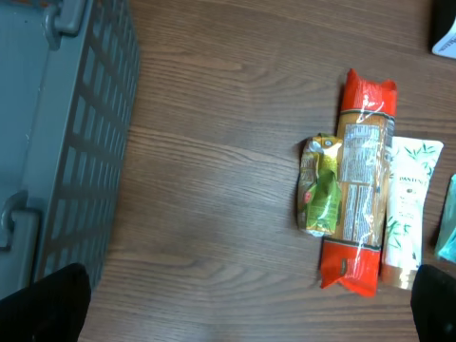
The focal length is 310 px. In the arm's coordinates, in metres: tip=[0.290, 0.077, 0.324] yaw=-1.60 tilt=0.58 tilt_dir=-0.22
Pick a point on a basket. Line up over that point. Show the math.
Basket: at (15, 213)
Going straight down, the gripper lands at: (215, 223)
Gap right in the picture ≈ -0.103 m
Gap up in the picture ≈ 0.018 m
Picture right, in the arm's axes = (cos(yaw), sin(yaw)) = (cos(-1.60), sin(-1.60)) = (-0.029, -1.000)
Picture up, in the arm's axes = (-sin(yaw), cos(yaw)) = (1.000, -0.029)
Move = gap right × picture right + gap up × picture up = -0.103 × (-0.029, -1.000) + 0.018 × (1.000, -0.029) = (0.021, 0.102) m
Goal = tip + move = (0.290, 0.077) + (0.021, 0.102) = (0.311, 0.179) m
Distance to move = √(0.021² + 0.102²) = 0.104 m
Lined up to begin with (within 0.02 m)? 0.104 ≥ 0.02, so no
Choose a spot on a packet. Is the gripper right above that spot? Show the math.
Packet: at (319, 195)
Going straight down, the gripper lands at: (215, 223)
Gap right in the picture ≈ 0.128 m
Gap up in the picture ≈ 0.038 m
Picture right, in the arm's axes = (cos(yaw), sin(yaw)) = (cos(-1.60), sin(-1.60)) = (-0.029, -1.000)
Picture up, in the arm's axes = (-sin(yaw), cos(yaw)) = (1.000, -0.029)
Move = gap right × picture right + gap up × picture up = 0.128 × (-0.029, -1.000) + 0.038 × (1.000, -0.029) = (0.034, -0.129) m
Goal = tip + move = (0.290, 0.077) + (0.034, -0.129) = (0.324, -0.052) m
Distance to move = √(0.034² + (-0.129)²) = 0.133 m
Lined up (within 0.02 m)? 0.133 ≥ 0.02, so no
